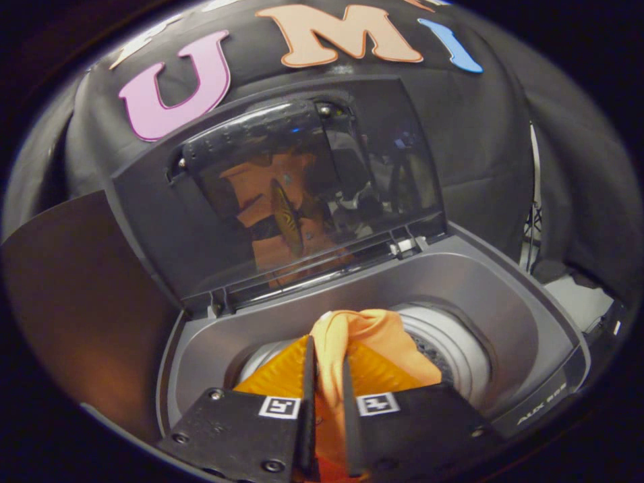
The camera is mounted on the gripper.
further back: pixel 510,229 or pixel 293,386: pixel 510,229
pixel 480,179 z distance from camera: 18.3 inches
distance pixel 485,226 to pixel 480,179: 7.0 inches
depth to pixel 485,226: 21.3 inches
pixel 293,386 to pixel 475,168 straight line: 24.9 inches
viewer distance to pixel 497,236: 22.3 inches
